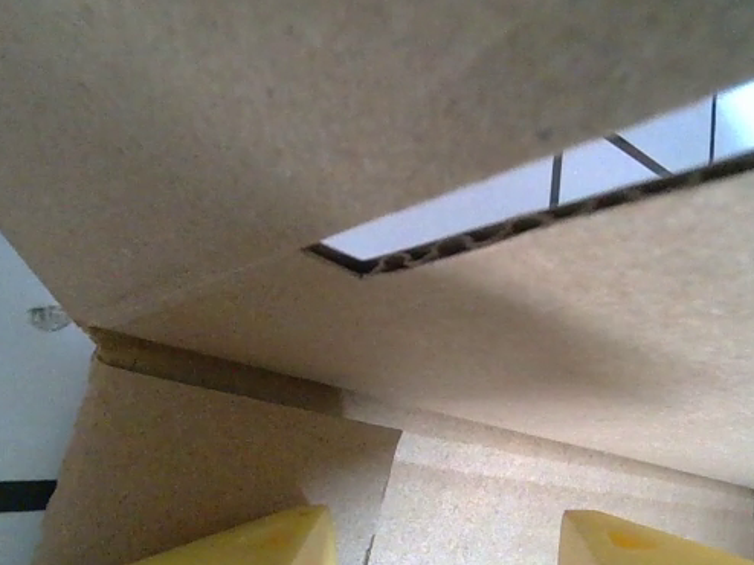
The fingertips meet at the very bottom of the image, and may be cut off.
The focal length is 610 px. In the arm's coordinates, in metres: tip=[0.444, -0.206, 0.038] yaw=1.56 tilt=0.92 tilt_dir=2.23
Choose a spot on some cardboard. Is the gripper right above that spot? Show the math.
Cardboard: at (173, 463)
Where the gripper would land: (360, 512)
Gap right in the image ≈ -0.034 m
Gap up in the image ≈ 0.014 m
Image right, in the arm's axes = (cos(yaw), sin(yaw)) = (cos(1.56), sin(1.56)) = (0.011, 1.000)
Image up, in the arm's axes = (-sin(yaw), cos(yaw)) = (-1.000, 0.011)
Move = gap right × image right + gap up × image up = -0.034 × (0.011, 1.000) + 0.014 × (-1.000, 0.011) = (-0.014, -0.034) m
New position = tip + move = (0.444, -0.206) + (-0.014, -0.034) = (0.430, -0.240) m
Length of the move = √((-0.014)² + (-0.034)²) = 0.037 m
Lined up (within 0.02 m)? 0.037 ≥ 0.02, so no
